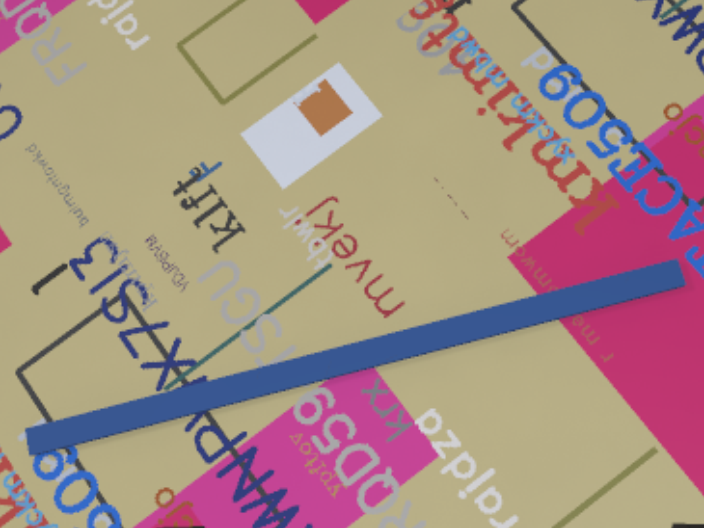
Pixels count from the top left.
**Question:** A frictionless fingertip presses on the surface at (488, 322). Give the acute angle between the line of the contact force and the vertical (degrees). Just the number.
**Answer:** 1

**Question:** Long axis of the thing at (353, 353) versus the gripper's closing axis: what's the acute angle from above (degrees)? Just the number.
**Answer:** 14

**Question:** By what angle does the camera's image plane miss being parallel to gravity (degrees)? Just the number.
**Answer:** 73

